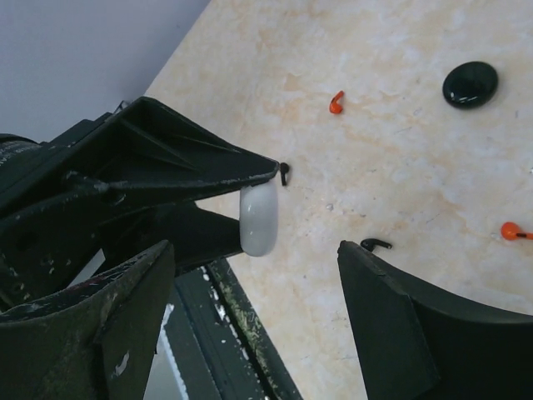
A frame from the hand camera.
how far is the black round puck away from the gripper tips
Answer in cm.
The black round puck is 30.3 cm away.

I need the approach-axis distance from the fingertips to the case. Answer in cm.
The case: 1.8 cm.

